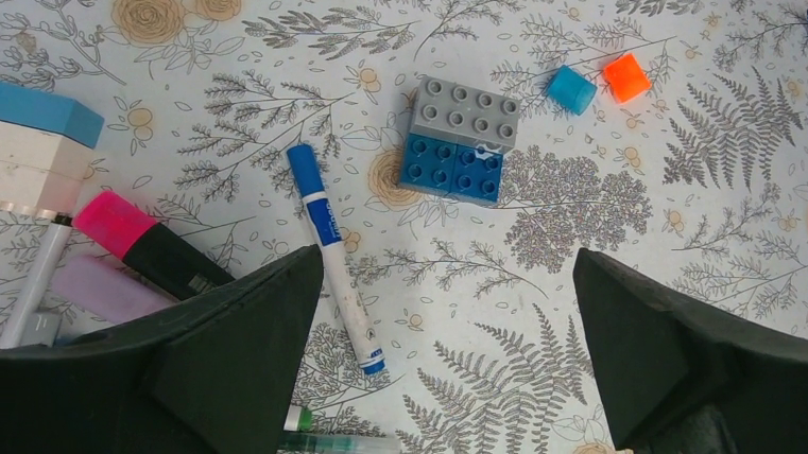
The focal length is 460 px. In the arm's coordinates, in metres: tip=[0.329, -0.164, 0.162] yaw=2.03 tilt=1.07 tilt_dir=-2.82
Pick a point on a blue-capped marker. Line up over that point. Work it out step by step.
Blue-capped marker: pixel (302, 157)
Going straight down, the gripper lands at: (389, 274)
Offset right in the picture ~ -0.057 m
Offset up in the picture ~ 0.068 m
Picture right, in the arm's axes = (cos(yaw), sin(yaw)) = (cos(2.03), sin(2.03)) = (-0.443, 0.896)
Picture up, in the arm's axes = (-sin(yaw), cos(yaw)) = (-0.896, -0.443)
Move = offset right * picture right + offset up * picture up = -0.057 * (-0.443, 0.896) + 0.068 * (-0.896, -0.443) = (-0.036, -0.081) m
New position = tip + move = (0.329, -0.164) + (-0.036, -0.081) = (0.293, -0.245) m
Length of the move = sqrt((-0.036)**2 + (-0.081)**2) = 0.089 m
Lined up already (within 0.02 m)? 0.089 >= 0.02, so no
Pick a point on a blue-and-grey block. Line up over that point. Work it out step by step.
Blue-and-grey block: pixel (38, 109)
Going straight down, the gripper lands at: (389, 274)
Offset right in the picture ~ -0.184 m
Offset up in the picture ~ 0.079 m
Picture right, in the arm's axes = (cos(yaw), sin(yaw)) = (cos(2.03), sin(2.03)) = (-0.443, 0.896)
Picture up, in the arm's axes = (-sin(yaw), cos(yaw)) = (-0.896, -0.443)
Move = offset right * picture right + offset up * picture up = -0.184 * (-0.443, 0.896) + 0.079 * (-0.896, -0.443) = (0.011, -0.200) m
New position = tip + move = (0.329, -0.164) + (0.011, -0.200) = (0.340, -0.364) m
Length of the move = sqrt(0.011**2 + (-0.200)**2) = 0.200 m
Lined up already (within 0.02 m)? 0.200 >= 0.02, so no
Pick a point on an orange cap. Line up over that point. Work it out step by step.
Orange cap: pixel (623, 74)
Going straight down, the gripper lands at: (389, 274)
Offset right in the picture ~ 0.169 m
Offset up in the picture ~ 0.150 m
Picture right, in the arm's axes = (cos(yaw), sin(yaw)) = (cos(2.03), sin(2.03)) = (-0.443, 0.896)
Picture up, in the arm's axes = (-sin(yaw), cos(yaw)) = (-0.896, -0.443)
Move = offset right * picture right + offset up * picture up = 0.169 * (-0.443, 0.896) + 0.150 * (-0.896, -0.443) = (-0.209, 0.085) m
New position = tip + move = (0.329, -0.164) + (-0.209, 0.085) = (0.120, -0.079) m
Length of the move = sqrt((-0.209)**2 + 0.085**2) = 0.226 m
Lined up already (within 0.02 m)? 0.226 >= 0.02, so no
